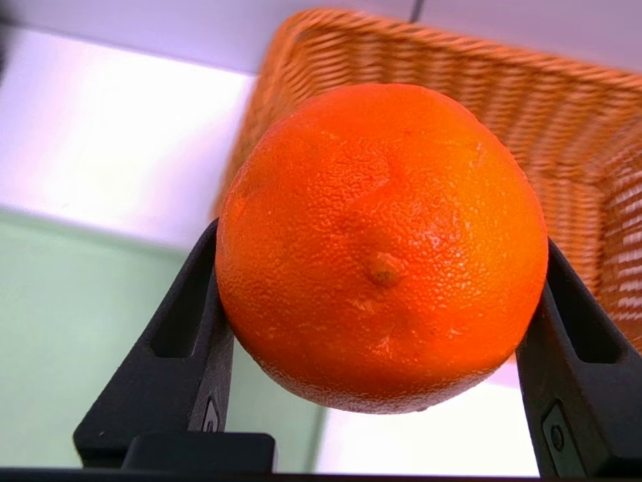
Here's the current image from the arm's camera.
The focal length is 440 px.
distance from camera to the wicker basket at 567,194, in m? 0.335
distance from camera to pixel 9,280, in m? 0.311
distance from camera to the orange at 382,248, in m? 0.069
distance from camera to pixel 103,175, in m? 0.344
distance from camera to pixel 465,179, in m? 0.073
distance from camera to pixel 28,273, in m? 0.313
